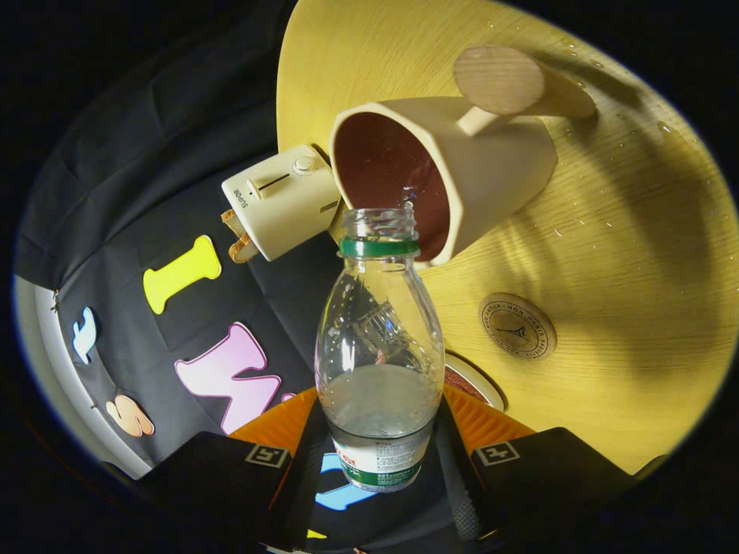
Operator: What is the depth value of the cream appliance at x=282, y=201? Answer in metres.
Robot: It's 0.306 metres away.
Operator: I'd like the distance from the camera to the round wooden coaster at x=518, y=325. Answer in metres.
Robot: 0.232 metres.
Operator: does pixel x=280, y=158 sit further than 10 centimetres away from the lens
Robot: yep
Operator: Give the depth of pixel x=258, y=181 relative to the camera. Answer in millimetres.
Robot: Pixel x=258, y=181 sits about 299 millimetres away.
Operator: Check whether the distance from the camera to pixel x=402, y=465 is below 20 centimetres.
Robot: yep
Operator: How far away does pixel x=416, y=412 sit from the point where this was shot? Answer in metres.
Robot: Roughly 0.094 metres from the viewpoint.
